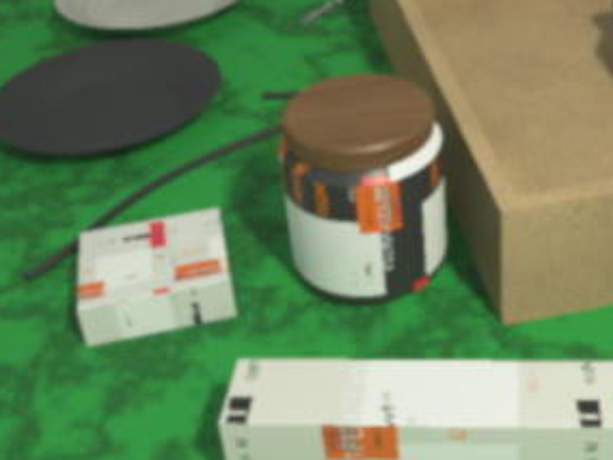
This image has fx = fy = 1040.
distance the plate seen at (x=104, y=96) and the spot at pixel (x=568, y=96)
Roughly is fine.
around 0.34 m
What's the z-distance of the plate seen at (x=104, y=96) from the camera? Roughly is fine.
around 0.80 m
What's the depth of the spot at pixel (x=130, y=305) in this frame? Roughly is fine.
around 0.57 m
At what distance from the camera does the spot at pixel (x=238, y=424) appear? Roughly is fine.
around 0.47 m
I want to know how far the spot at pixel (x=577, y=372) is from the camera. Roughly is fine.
around 0.46 m
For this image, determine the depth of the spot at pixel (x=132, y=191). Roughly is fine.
around 0.70 m
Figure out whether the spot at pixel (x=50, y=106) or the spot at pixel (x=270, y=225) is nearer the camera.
the spot at pixel (x=270, y=225)
